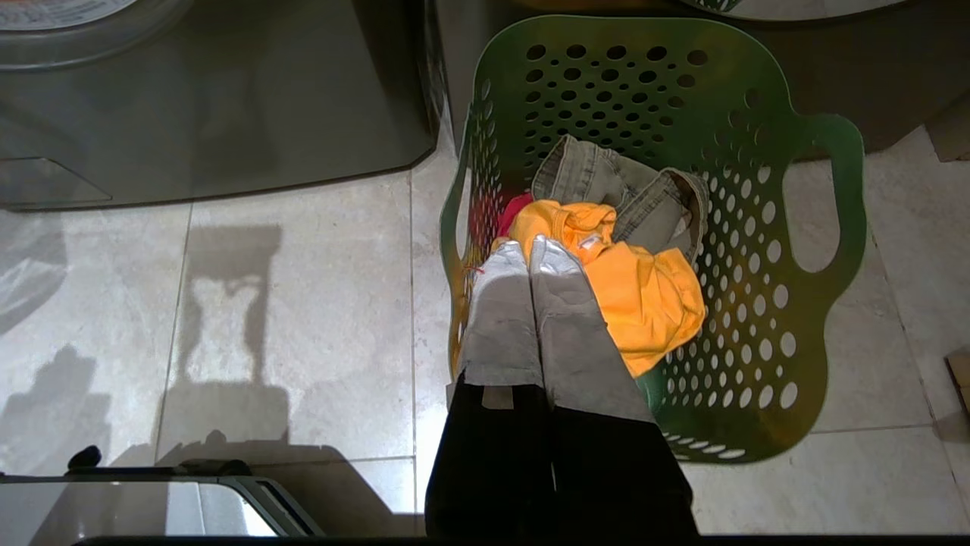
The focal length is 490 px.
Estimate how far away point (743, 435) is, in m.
0.39
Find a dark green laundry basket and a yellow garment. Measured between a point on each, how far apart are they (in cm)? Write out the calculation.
Dark green laundry basket: pixel (664, 88), depth ≈ 51.3 cm
Yellow garment: pixel (645, 285), depth ≈ 49.5 cm
Gap across the image ≈ 20.9 cm
Depth gap = 51.3 - 49.5 = 1.8 cm
Distance = √(gap across the image² + depth gap²) = √(20.9² + 1.8²) = 21.0 cm
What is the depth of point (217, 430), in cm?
62.9
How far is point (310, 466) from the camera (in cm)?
61.3
